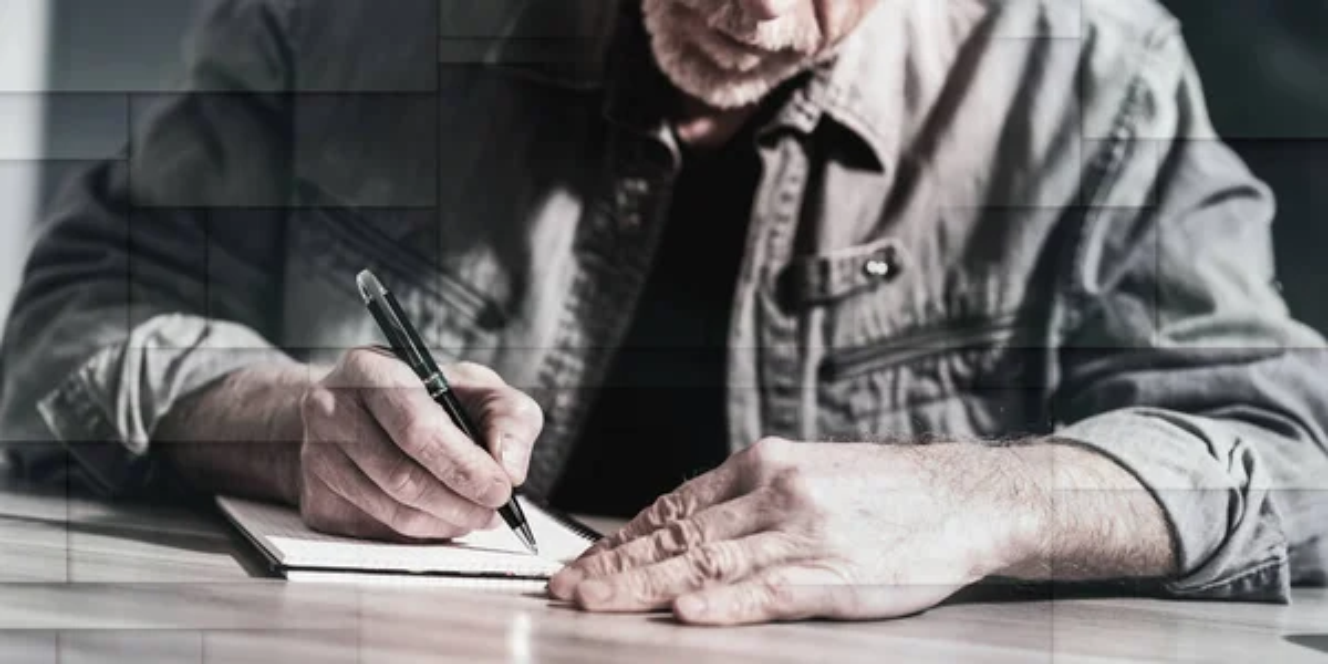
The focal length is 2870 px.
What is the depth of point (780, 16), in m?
1.25
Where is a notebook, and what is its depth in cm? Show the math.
Location: (412, 558)
Opposite edges: (222, 510), (589, 545)
Size in the image = √((589 - 222)² + (545 - 510)²) = 369 px
True size ≈ 15.2 cm
Distance from the camera = focal length · true size / size in the image = 2870 · 15.2 / 369 = 118.2 cm
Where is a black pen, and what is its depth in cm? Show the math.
Location: (432, 381)
Opposite edges: (364, 271), (538, 554)
Size in the image = √((538 - 364)² + (554 - 271)²) = 332 px
True size ≈ 14.6 cm
Distance from the camera = focal length · true size / size in the image = 2870 · 14.6 / 332 = 126.2 cm
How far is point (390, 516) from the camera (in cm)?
119.8
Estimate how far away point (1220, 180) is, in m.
1.30
